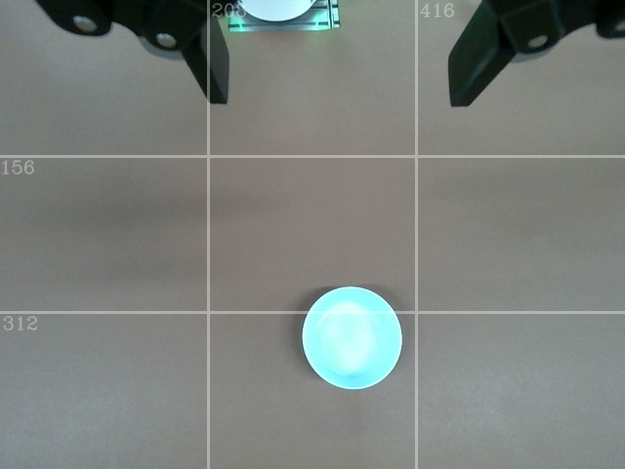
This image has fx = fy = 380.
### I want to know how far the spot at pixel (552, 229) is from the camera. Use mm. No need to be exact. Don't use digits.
Five hundred fifty-one millimetres

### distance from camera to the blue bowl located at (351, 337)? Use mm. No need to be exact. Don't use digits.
Four hundred ninety-eight millimetres

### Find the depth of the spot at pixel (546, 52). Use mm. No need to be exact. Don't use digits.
Six hundred fifty-three millimetres

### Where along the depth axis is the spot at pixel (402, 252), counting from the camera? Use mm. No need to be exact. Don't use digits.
Five hundred thirty-eight millimetres

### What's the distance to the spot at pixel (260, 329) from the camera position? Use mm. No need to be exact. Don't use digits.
Five hundred three millimetres

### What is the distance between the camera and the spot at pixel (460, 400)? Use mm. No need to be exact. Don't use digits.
Four hundred seventy-eight millimetres

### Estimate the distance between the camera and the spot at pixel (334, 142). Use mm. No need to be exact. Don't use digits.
Five hundred ninety-three millimetres

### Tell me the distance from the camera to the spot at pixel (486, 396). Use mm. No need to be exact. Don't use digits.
Four hundred seventy-nine millimetres

